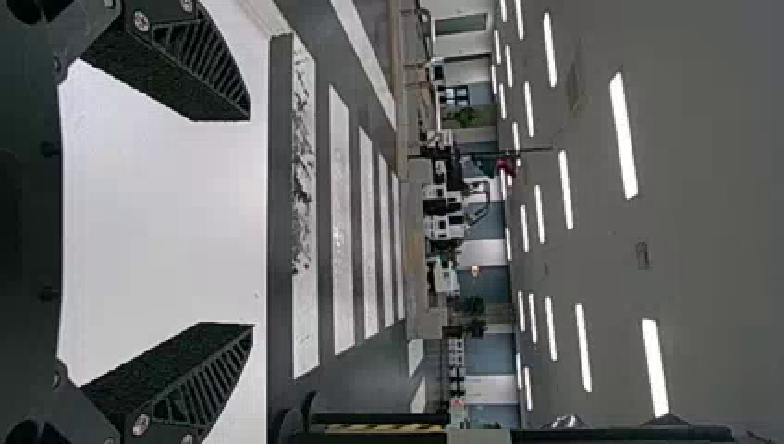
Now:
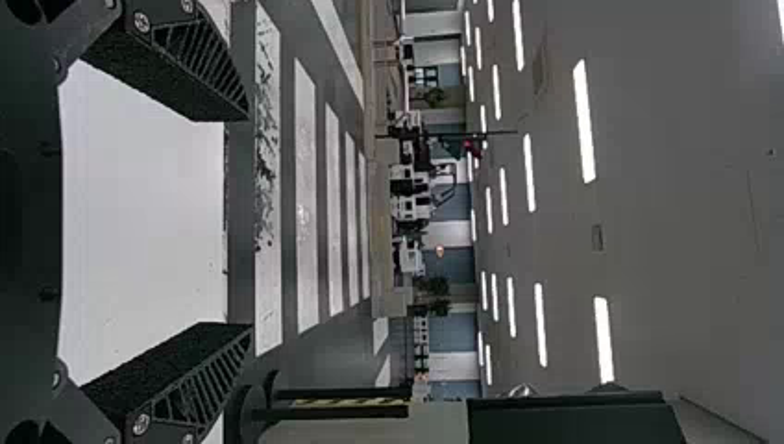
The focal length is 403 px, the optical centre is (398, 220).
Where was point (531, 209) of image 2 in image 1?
[569, 227]
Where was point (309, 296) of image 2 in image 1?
[345, 318]
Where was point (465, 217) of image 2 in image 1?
[499, 235]
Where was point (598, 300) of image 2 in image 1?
[646, 322]
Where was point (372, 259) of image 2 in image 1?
[406, 280]
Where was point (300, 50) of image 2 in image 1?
[334, 77]
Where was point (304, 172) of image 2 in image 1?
[339, 195]
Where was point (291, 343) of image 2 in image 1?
[327, 365]
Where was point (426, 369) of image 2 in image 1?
[462, 392]
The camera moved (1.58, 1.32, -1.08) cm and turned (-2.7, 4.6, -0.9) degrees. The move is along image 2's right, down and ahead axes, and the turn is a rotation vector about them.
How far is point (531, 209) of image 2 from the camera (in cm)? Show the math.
Match in image 1: (569, 227)
Lens distortion: small
Without the rotation = (569, 227) rotated by (2.7, -4.6, 0.9) degrees = (532, 210)
Shift in x = 532 - 531 = 1 px, too small to triangulate
Estimated depth ≈ 653.5 cm
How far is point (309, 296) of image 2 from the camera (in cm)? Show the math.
Match in image 1: (345, 318)
Lens distortion: small
Without the rotation = (345, 318) rotated by (2.7, -4.6, 0.9) degrees = (311, 298)
Shift in x = 311 - 309 = 2 px, too small to triangulate
Estimated depth ≈ 339.8 cm
